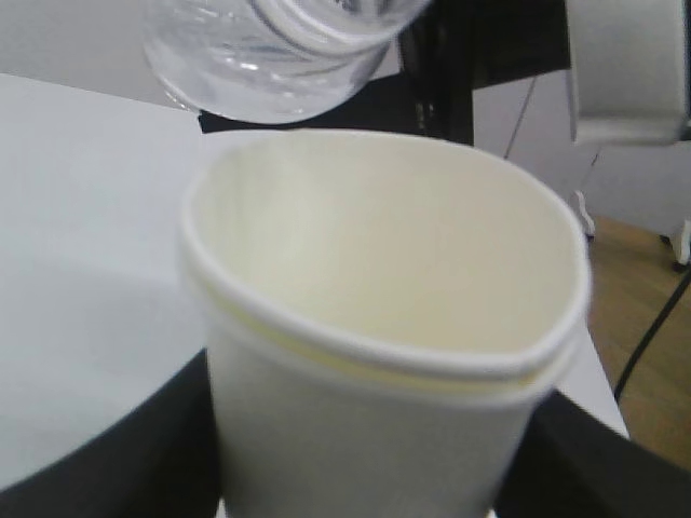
Does pixel 200,153 fall at a range of less than 20 centimetres from the camera? Yes or no?
No
Say which is nearer to the lens: pixel 336,408 or pixel 501,122.
Pixel 336,408
Tell me how far it is between pixel 259,408 and pixel 501,122. Spell it out.
One hundred eighty-three centimetres
